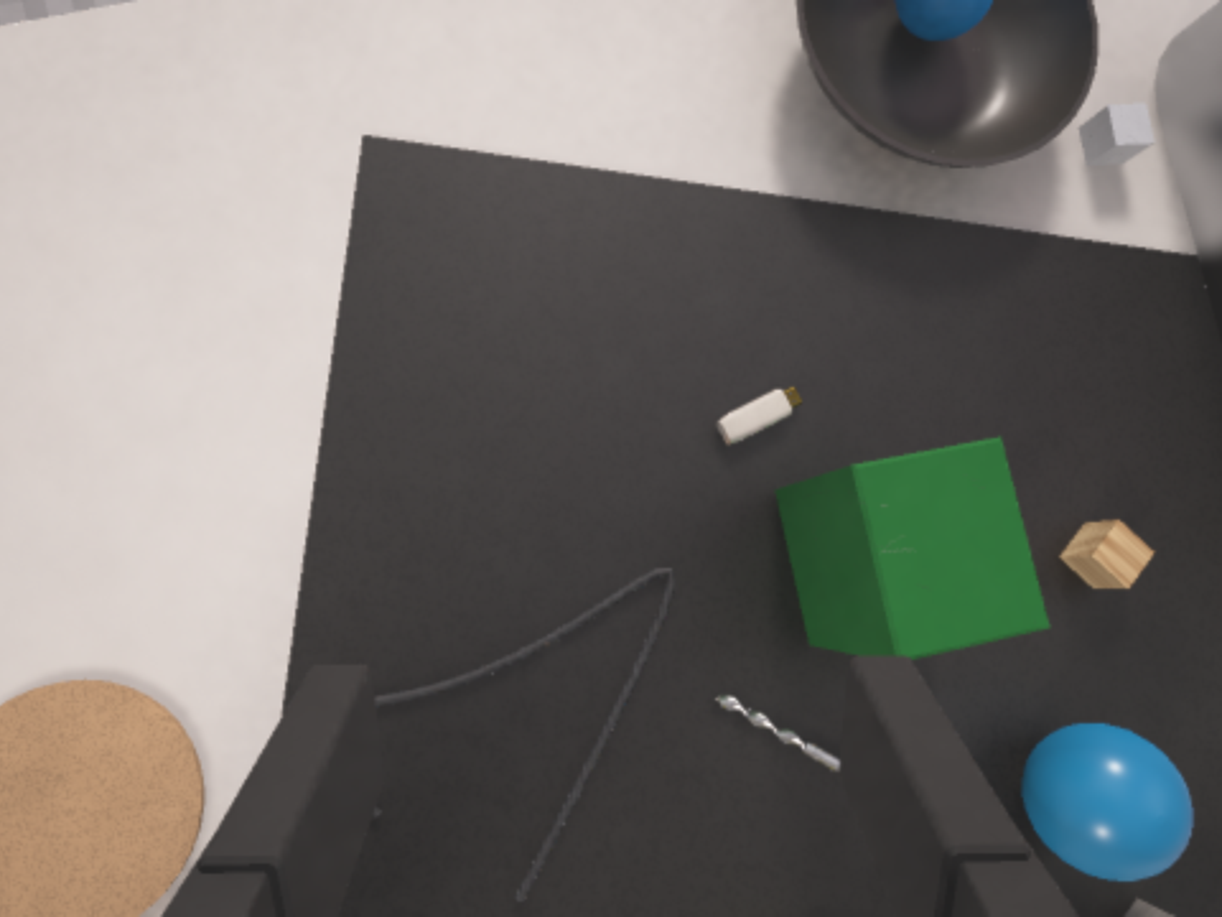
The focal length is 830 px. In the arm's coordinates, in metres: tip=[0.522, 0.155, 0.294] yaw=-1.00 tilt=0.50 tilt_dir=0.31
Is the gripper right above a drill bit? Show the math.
Drill bit: pixel (780, 732)
Where the gripper would land: (530, 626)
Gap right in the image ≈ 0.100 m
Gap up in the image ≈ -0.044 m
Image right, in the arm's axes = (cos(yaw), sin(yaw)) = (cos(-1.00), sin(-1.00)) = (0.540, -0.841)
Image up, in the arm's axes = (-sin(yaw), cos(yaw)) = (0.841, 0.540)
Move = gap right * image right + gap up * image up = 0.100 * (0.540, -0.841) + (-0.044) * (0.841, 0.540) = (0.017, -0.108) m
Target = tip + move = (0.522, 0.155) + (0.017, -0.108) = (0.539, 0.047) m
Distance to move = sqrt(0.017^2 + (-0.108)^2) = 0.109 m
Lined up (within 0.02 m)? 0.109 >= 0.02, so no
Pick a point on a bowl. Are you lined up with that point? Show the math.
Bowl: pixel (953, 82)
Where the gripper would land: (530, 626)
Gap right in the image ≈ 0.201 m
Gap up in the image ≈ 0.246 m
Image right, in the arm's axes = (cos(yaw), sin(yaw)) = (cos(-1.00), sin(-1.00)) = (0.540, -0.841)
Image up, in the arm's axes = (-sin(yaw), cos(yaw)) = (0.841, 0.540)
Move = gap right * image right + gap up * image up = 0.201 * (0.540, -0.841) + 0.246 * (0.841, 0.540) = (0.315, -0.036) m
Target = tip + move = (0.522, 0.155) + (0.315, -0.036) = (0.837, 0.119) m
Distance to move = sqrt(0.315^2 + (-0.036)^2) = 0.317 m
Lined up (within 0.02 m)? 0.317 >= 0.02, so no
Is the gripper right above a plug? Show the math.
Plug: pixel (757, 413)
Where the gripper would land: (530, 626)
Gap right in the image ≈ 0.096 m
Gap up in the image ≈ 0.086 m
Image right, in the arm's axes = (cos(yaw), sin(yaw)) = (cos(-1.00), sin(-1.00)) = (0.540, -0.841)
Image up, in the arm's axes = (-sin(yaw), cos(yaw)) = (0.841, 0.540)
Move = gap right * image right + gap up * image up = 0.096 * (0.540, -0.841) + 0.086 * (0.841, 0.540) = (0.124, -0.034) m
Target = tip + move = (0.522, 0.155) + (0.124, -0.034) = (0.646, 0.121) m
Distance to move = sqrt(0.124^2 + (-0.034)^2) = 0.129 m
Lined up (within 0.02 m)? 0.129 >= 0.02, so no
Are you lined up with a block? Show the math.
Block: pixel (912, 554)
Where the gripper would land: (530, 626)
Gap right in the image ≈ 0.123 m
Gap up in the image ≈ 0.025 m
Image right, in the arm's axes = (cos(yaw), sin(yaw)) = (cos(-1.00), sin(-1.00)) = (0.540, -0.841)
Image up, in the arm's axes = (-sin(yaw), cos(yaw)) = (0.841, 0.540)
Move = gap right * image right + gap up * image up = 0.123 * (0.540, -0.841) + 0.025 * (0.841, 0.540) = (0.087, -0.090) m
Target = tip + move = (0.522, 0.155) + (0.087, -0.090) = (0.609, 0.065) m
Distance to move = sqrt(0.087^2 + (-0.090)^2) = 0.125 m
Lined up (within 0.02 m)? 0.125 >= 0.02, so no
